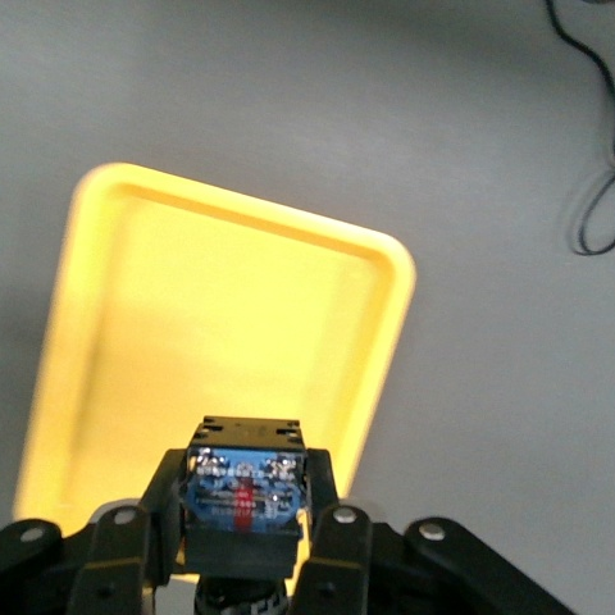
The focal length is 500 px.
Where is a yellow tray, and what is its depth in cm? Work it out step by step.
Pixel: (206, 300)
Edges: (46, 336), (371, 417)
Size in pixels = √((371 − 46)² + (417 − 336)²) = 335 px
Actual size ≈ 26.7 cm
Distance from the camera = focal length × actual size / size in pixels = 500 × 26.7 / 335 = 39.9 cm
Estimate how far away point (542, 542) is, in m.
0.47
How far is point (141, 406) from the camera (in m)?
0.43
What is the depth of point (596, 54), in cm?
39.0
